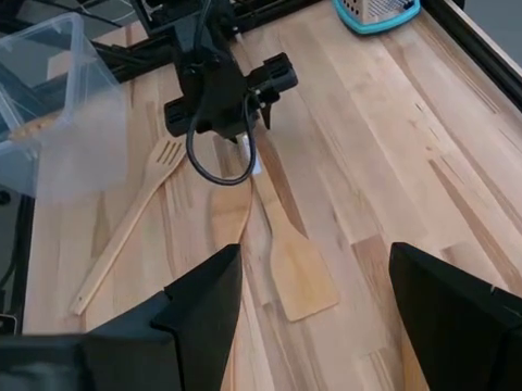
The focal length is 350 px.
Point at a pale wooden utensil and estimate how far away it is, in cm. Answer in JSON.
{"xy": [166, 155], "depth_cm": 55.8}
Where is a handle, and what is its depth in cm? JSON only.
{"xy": [101, 267], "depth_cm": 48.3}
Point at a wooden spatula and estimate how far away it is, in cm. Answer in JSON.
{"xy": [301, 277], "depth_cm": 41.9}
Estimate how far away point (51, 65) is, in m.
0.61
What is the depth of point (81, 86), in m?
0.48
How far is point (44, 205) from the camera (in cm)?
57.2
